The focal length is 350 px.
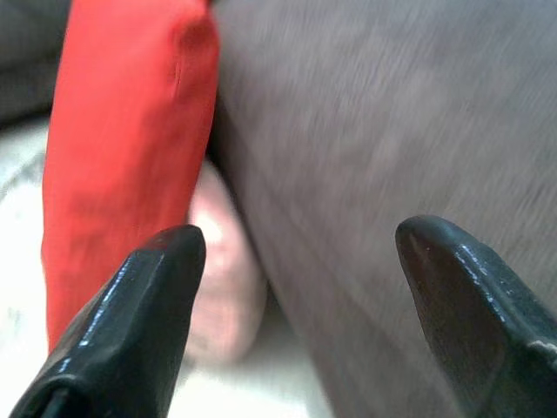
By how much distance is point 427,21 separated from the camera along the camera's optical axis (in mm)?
194

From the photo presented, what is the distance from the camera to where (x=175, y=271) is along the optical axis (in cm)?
7.6

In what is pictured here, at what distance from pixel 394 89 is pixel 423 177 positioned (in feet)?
0.17

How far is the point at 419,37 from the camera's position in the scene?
186 mm

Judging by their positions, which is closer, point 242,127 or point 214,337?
point 242,127

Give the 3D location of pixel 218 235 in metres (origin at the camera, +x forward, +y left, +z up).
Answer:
(0.306, 0.052, -0.026)

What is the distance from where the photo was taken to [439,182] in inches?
5.70

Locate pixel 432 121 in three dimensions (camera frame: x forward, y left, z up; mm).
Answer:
(156, -68, 38)

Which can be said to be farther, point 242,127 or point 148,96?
point 242,127

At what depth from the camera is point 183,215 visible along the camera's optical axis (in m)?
0.30

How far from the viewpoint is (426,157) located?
151 mm

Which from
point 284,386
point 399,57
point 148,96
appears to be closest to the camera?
point 399,57

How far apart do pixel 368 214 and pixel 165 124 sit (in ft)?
0.48

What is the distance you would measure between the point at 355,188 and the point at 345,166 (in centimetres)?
1.4

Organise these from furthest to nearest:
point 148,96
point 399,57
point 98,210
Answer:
point 98,210
point 148,96
point 399,57

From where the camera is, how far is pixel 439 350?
0.08 metres

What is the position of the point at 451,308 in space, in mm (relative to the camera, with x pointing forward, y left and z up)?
(76, -37, -22)

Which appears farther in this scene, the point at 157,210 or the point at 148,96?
the point at 157,210

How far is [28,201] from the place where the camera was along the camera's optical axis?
84.2 cm

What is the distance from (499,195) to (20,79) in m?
1.12

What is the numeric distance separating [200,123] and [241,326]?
243 millimetres

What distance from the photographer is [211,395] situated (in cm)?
48.8

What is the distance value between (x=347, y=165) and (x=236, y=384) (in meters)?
0.43
